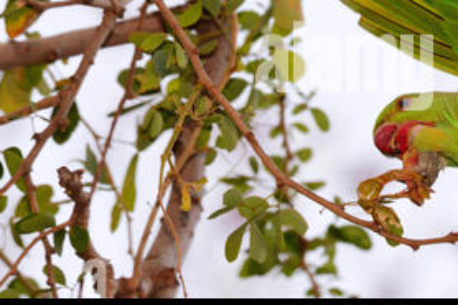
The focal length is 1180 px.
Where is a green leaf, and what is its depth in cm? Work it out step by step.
Position in the image: (129, 185)
Opposite edges: (127, 210), (135, 154)
Apparent size = √((135 - 127)² + (210 - 154)²) = 57 px
True size ≈ 3.6 cm
Depth = focal length × true size / apparent size = 1180 × 3.6 / 57 = 74.5 cm
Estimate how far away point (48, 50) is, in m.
0.74
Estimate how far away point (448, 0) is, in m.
0.63
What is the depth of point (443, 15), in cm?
63.6
